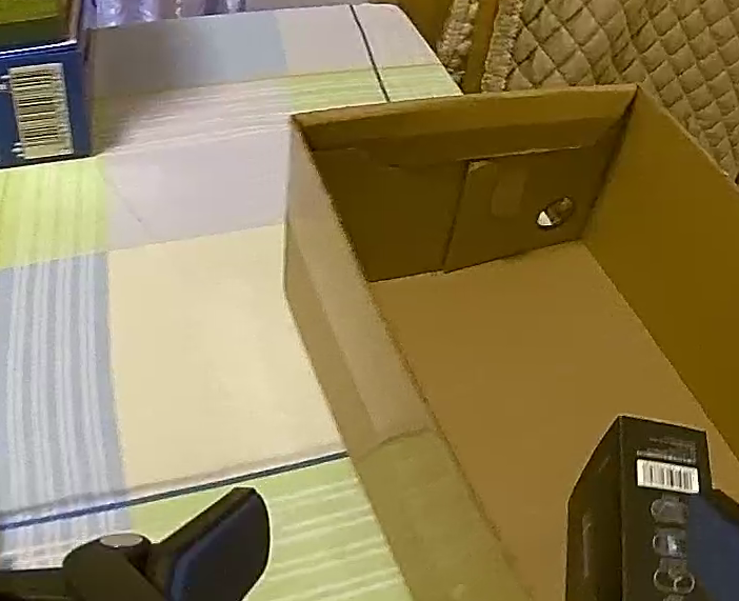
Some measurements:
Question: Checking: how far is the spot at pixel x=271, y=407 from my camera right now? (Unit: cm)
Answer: about 41.5 cm

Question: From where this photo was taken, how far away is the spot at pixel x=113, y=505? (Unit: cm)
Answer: about 36.4 cm

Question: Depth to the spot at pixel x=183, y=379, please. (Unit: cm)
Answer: about 42.0 cm

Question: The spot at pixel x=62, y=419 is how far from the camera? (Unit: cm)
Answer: about 39.2 cm

